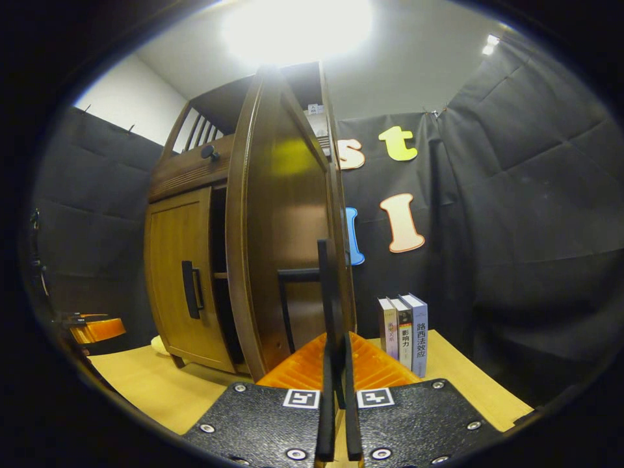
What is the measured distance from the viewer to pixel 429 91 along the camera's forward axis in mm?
963

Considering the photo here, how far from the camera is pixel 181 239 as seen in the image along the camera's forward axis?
0.44m

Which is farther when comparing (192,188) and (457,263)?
(457,263)

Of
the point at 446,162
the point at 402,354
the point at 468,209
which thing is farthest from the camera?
the point at 446,162

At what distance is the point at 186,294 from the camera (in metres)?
0.38

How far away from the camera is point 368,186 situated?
98.5cm

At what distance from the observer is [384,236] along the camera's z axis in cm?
89.7

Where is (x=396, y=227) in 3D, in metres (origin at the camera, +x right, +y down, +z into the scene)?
(0.379, -0.037, 0.881)

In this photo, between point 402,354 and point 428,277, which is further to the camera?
point 428,277

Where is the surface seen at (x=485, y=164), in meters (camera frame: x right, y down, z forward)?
(0.648, -0.315, 0.541)

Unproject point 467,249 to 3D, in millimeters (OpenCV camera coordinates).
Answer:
(634, 69, 680)

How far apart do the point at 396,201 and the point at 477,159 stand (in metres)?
0.45

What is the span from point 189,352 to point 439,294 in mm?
977

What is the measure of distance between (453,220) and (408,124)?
2.441 ft

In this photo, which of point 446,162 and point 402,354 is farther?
point 446,162

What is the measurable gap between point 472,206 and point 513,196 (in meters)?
0.20

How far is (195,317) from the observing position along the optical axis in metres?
0.36

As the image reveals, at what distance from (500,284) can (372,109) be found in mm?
1378

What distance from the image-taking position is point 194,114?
0.69 m

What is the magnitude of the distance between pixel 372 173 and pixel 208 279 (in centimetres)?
92.5

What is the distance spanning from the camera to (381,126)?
1072 millimetres

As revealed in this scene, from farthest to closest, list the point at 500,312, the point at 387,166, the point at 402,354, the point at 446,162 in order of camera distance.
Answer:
the point at 387,166, the point at 446,162, the point at 500,312, the point at 402,354

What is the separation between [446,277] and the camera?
75.4 centimetres
